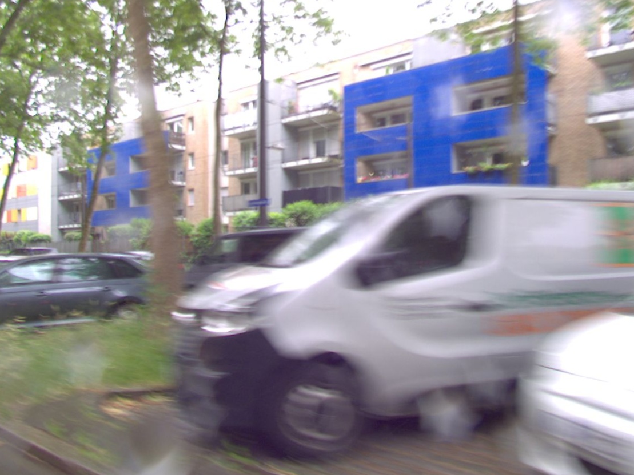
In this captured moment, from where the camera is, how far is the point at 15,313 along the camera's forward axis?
8.65 meters

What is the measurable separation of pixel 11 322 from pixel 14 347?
0.36 metres

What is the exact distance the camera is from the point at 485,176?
87.3 ft

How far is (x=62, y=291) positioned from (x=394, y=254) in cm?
590

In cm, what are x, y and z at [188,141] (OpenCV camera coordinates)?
(-1014, -742, 4523)

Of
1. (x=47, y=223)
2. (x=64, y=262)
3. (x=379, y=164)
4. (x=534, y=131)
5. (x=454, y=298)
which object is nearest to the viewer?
(x=454, y=298)

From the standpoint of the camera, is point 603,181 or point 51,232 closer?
point 603,181

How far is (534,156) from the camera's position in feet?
82.9

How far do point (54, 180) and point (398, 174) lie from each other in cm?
3986

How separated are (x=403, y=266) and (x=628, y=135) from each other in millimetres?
22643

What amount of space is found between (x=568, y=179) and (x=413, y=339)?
2456 centimetres

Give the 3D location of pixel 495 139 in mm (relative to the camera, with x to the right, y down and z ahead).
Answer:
(8321, -4452, 26430)

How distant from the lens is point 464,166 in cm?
2903

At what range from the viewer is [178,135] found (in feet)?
152

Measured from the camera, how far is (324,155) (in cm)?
3560

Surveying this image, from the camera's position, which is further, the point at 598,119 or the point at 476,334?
the point at 598,119

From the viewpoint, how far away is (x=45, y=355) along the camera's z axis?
868cm

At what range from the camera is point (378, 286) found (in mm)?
3745

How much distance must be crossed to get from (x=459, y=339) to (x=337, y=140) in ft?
104

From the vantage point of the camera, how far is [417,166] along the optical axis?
2913 cm

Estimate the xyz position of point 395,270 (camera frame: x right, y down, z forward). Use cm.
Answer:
(81, 33, 587)

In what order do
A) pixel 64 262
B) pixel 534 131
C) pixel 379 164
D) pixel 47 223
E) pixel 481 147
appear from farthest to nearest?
pixel 47 223 → pixel 64 262 → pixel 379 164 → pixel 481 147 → pixel 534 131
